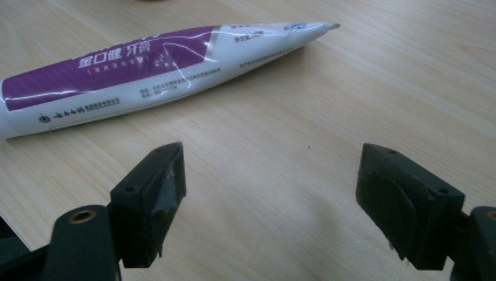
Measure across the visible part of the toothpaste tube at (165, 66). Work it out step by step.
Real size ≈ 3.6 cm
Edges: (157, 35), (174, 99)
Size in the image = √((174 - 157)² + (99 - 35)²) = 66 px
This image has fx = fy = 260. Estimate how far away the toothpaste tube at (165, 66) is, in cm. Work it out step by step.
Depth = focal length · real size / size in the image = 260 · 3.6 / 66 = 14.2 cm
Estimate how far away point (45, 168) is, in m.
0.136
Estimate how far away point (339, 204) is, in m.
0.126
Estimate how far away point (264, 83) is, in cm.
16.1
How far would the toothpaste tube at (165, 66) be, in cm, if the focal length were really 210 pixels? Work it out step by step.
Depth = focal length · real size / size in the image = 210 · 3.6 / 66 = 11.5 cm
